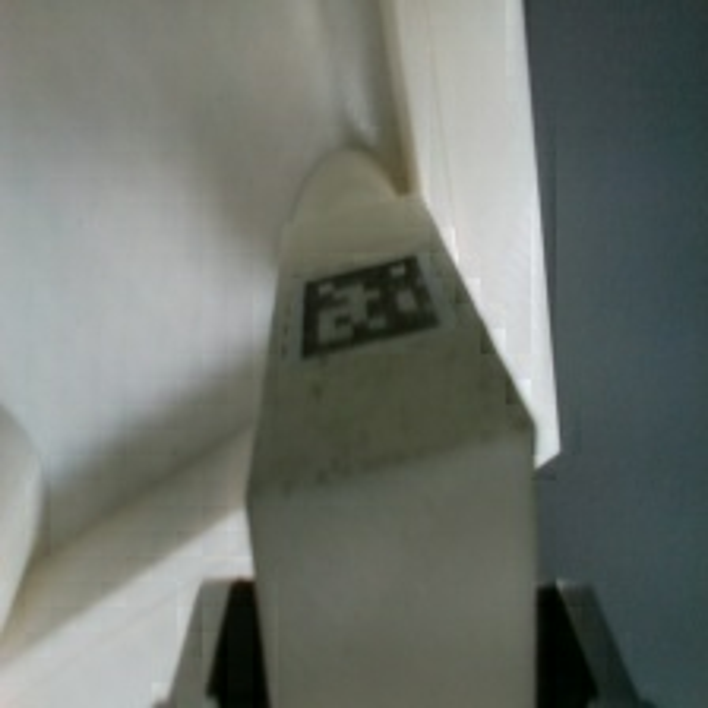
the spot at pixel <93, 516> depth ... 0.151 m.
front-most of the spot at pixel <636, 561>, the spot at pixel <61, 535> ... The spot at pixel <61, 535>.
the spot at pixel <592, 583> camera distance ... 0.192 m.
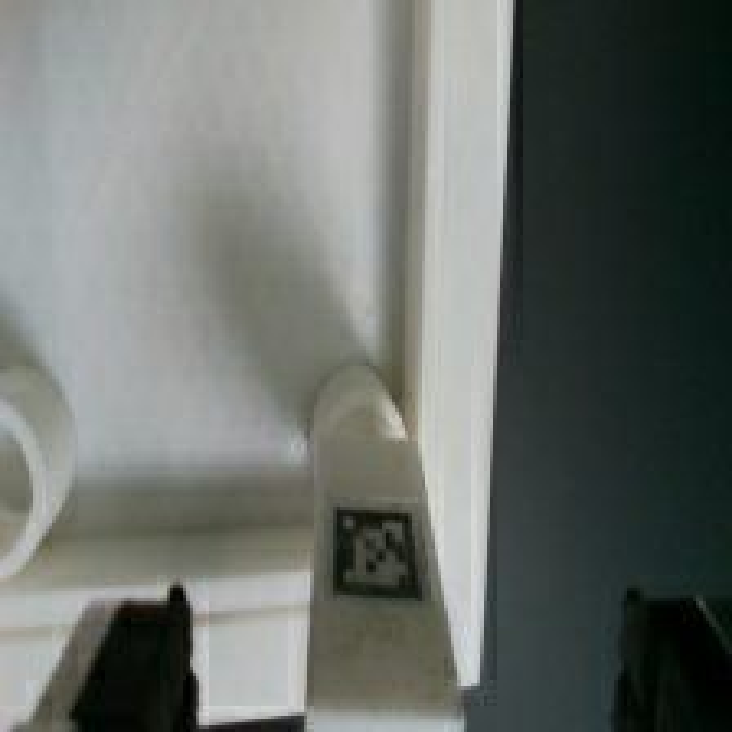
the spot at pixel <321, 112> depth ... 0.185 m.
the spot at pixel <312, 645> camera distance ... 0.108 m.
